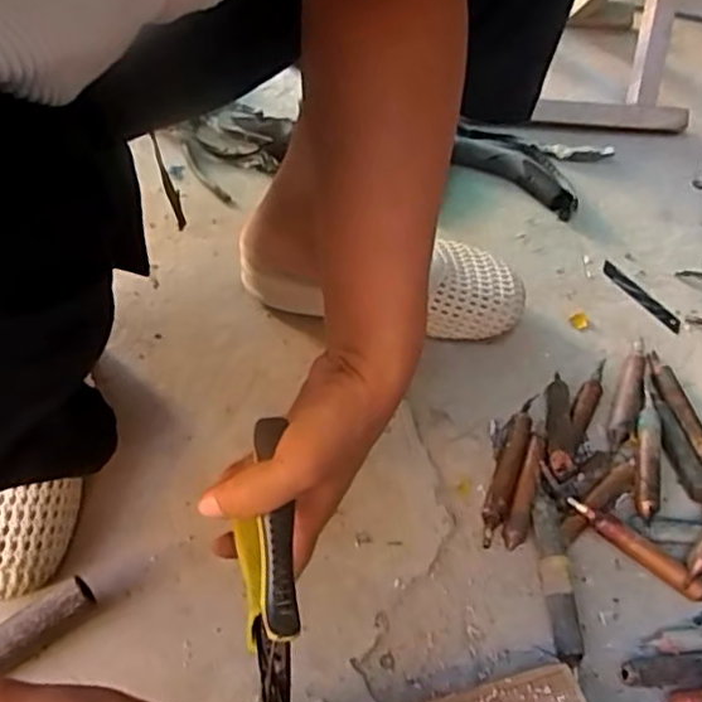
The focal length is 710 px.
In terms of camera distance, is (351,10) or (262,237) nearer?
(351,10)

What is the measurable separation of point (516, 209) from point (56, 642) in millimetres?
579

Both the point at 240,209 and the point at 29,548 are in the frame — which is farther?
the point at 240,209

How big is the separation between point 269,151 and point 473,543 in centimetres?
45.9

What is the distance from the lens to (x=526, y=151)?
798 mm

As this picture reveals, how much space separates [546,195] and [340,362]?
471mm

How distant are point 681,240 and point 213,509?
2.040ft

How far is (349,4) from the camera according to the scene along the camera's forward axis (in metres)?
0.342

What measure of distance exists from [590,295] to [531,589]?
0.311m

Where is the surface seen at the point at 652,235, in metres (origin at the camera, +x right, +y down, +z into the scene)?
(0.320, -0.122, 0.759)

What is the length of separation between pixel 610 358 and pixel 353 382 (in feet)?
1.228

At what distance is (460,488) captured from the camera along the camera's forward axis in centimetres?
55.7

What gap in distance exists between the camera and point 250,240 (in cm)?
62.0

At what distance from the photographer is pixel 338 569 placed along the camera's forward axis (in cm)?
50.3

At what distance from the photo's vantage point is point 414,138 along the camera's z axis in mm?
348

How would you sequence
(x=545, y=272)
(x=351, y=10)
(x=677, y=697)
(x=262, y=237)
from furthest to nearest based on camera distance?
(x=545, y=272), (x=262, y=237), (x=677, y=697), (x=351, y=10)

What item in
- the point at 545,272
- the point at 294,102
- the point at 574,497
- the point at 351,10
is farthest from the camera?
the point at 294,102

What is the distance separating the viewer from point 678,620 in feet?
1.621

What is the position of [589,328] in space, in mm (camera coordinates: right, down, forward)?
(224, -20, 665)

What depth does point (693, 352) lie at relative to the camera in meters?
0.664

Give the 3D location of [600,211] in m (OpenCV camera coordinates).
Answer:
(0.267, -0.148, 0.768)

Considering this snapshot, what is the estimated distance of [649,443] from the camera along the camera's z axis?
0.573m

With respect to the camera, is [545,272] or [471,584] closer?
[471,584]
